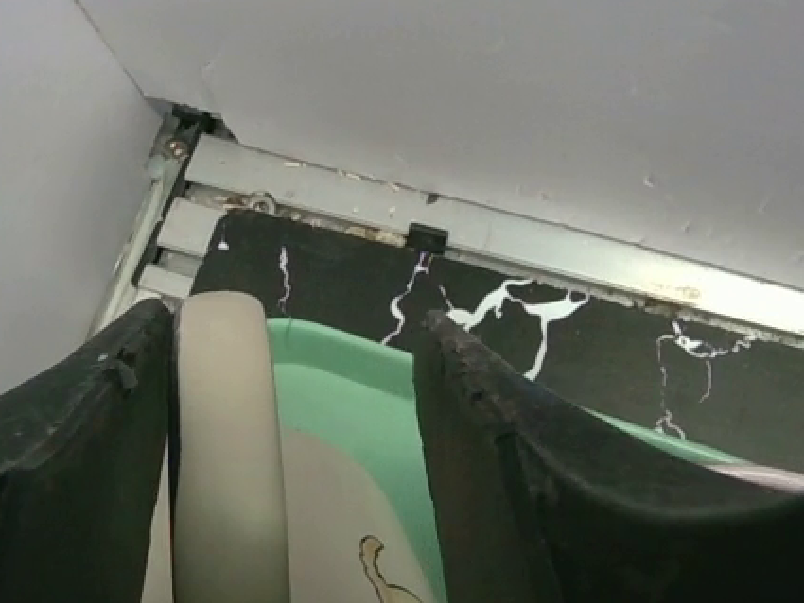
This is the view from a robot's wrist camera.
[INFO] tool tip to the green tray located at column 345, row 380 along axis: 2.0 inches.
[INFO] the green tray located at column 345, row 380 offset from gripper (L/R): 0.6 inches right.
